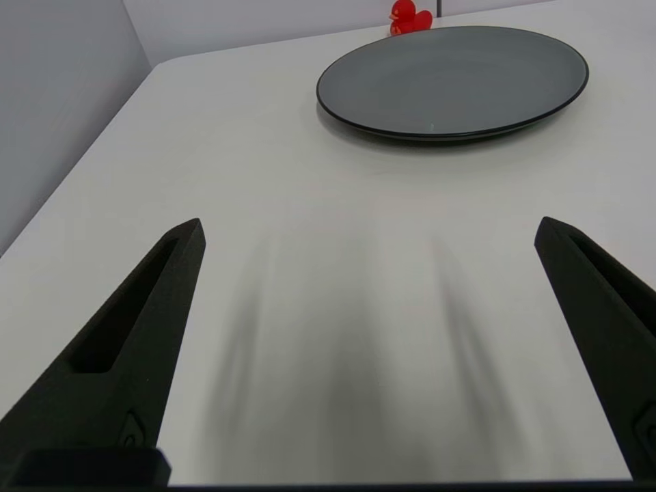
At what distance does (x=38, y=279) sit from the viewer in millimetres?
296

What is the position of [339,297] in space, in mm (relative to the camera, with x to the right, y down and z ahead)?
(7, 28, 241)

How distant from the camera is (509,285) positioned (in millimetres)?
228

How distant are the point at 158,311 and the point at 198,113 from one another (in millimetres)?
409

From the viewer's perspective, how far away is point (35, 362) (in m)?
0.24

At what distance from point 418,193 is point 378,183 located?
0.03 metres

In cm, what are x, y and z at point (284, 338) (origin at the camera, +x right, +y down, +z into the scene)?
(-2.2, 4.8, 22.7)

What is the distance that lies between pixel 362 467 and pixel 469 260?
12.8cm

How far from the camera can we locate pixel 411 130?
350 millimetres

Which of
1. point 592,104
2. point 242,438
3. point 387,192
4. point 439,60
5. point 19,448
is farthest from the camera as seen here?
point 439,60

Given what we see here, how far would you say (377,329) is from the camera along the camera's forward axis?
222 millimetres

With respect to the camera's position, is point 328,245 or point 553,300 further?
point 328,245

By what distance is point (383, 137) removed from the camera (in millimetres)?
363

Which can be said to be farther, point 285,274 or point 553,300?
point 285,274

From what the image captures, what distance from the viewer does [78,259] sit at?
0.30 meters

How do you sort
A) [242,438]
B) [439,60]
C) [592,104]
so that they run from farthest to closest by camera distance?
1. [439,60]
2. [592,104]
3. [242,438]

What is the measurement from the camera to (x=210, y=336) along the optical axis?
0.24m

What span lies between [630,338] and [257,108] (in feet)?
1.37

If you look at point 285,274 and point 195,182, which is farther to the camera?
point 195,182

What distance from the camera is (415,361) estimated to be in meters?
0.20

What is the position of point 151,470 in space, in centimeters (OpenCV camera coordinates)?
(-2.3, 2.9, 5.7)

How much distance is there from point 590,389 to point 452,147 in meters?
0.21

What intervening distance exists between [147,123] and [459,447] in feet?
1.40
